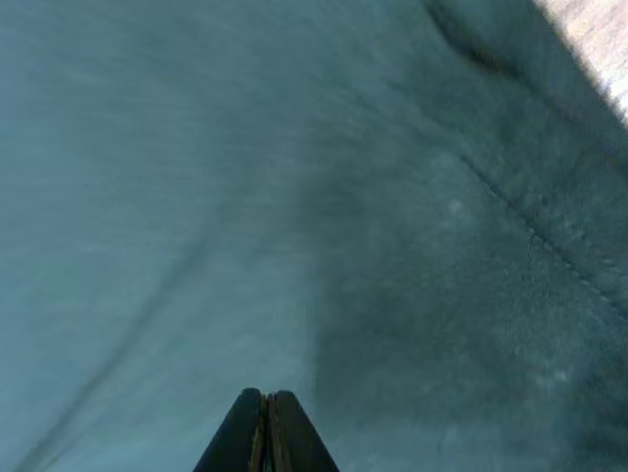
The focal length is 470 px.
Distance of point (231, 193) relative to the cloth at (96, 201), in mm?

41

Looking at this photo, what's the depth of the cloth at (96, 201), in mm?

124

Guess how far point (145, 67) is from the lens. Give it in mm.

106

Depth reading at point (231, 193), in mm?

114

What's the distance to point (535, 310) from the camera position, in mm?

108

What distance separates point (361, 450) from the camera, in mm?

136

